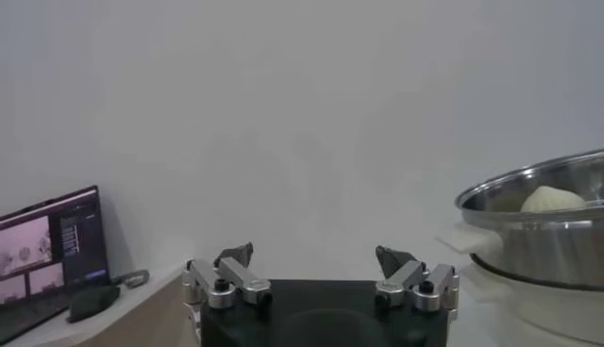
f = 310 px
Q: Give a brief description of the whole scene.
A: A black gripper with two silver jointed fingers reaches in from the bottom of the view, in front of a plain pale wall. On the left, an open laptop with a lit screen sits on a light surface beside a small dark object. On the right, a shiny metal pan holding a whitish, bun-like item rests on top of a white base.
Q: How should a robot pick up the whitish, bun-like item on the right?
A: Grip it gently from above, without squashing it.
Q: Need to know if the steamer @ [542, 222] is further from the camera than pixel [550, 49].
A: No
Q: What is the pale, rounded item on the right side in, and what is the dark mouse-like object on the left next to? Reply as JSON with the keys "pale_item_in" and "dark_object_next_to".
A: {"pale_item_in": "metal pan", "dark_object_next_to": "laptop"}
